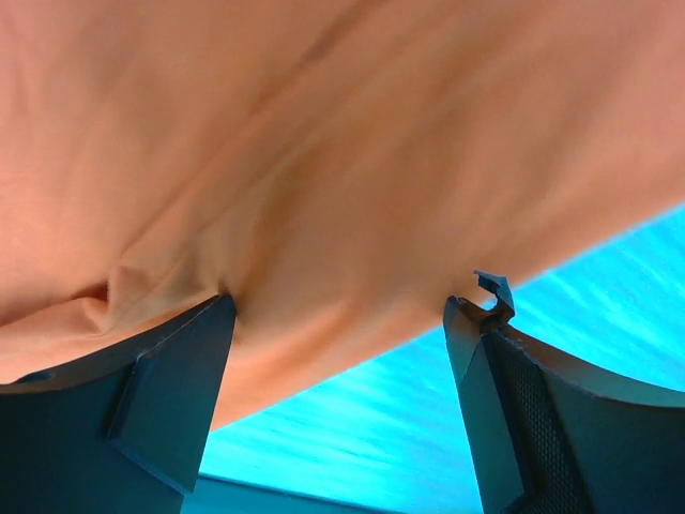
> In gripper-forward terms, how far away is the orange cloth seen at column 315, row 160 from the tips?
~1.6 centimetres
